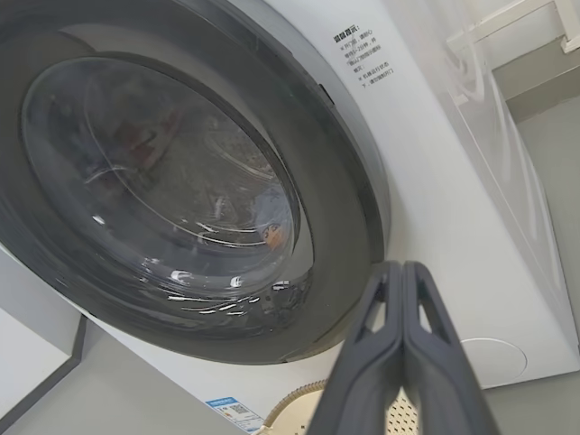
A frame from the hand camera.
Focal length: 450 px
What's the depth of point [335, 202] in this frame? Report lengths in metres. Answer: 0.362 metres.
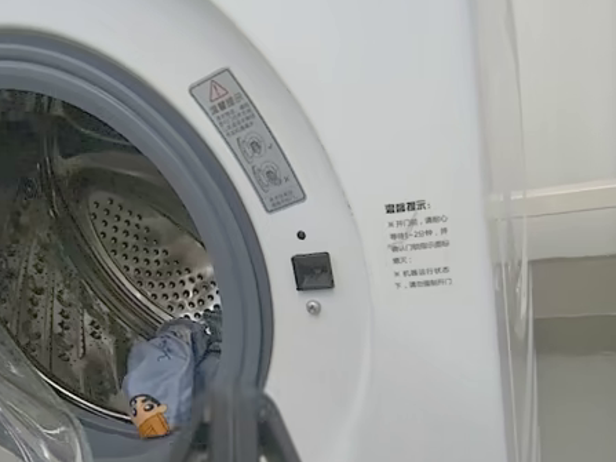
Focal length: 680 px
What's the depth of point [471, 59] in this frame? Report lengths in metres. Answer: 0.319 metres.
